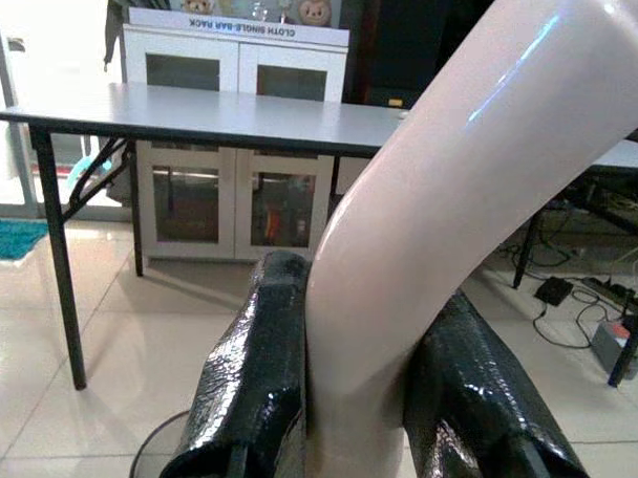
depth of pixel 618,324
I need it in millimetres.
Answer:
Depth: 1291 millimetres.
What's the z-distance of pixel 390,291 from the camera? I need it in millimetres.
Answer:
The camera is 62 millimetres from pixel 390,291.
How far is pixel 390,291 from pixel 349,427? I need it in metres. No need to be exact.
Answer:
Roughly 0.03 metres in a straight line.
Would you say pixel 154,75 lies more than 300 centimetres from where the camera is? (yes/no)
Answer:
No.
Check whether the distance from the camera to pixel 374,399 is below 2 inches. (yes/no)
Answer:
No.
